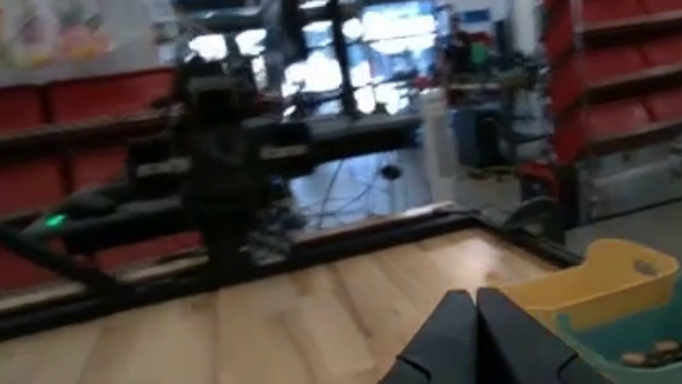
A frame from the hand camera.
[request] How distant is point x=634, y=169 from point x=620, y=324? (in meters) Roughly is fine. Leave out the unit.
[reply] 3.7
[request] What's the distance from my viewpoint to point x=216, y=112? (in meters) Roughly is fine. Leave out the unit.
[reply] 0.6
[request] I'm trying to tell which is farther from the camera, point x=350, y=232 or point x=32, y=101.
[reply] point x=32, y=101
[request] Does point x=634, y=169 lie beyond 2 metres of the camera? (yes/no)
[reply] yes
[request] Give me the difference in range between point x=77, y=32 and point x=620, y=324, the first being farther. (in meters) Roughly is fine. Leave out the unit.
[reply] 2.0
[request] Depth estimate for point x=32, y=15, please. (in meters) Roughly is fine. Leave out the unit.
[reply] 2.3
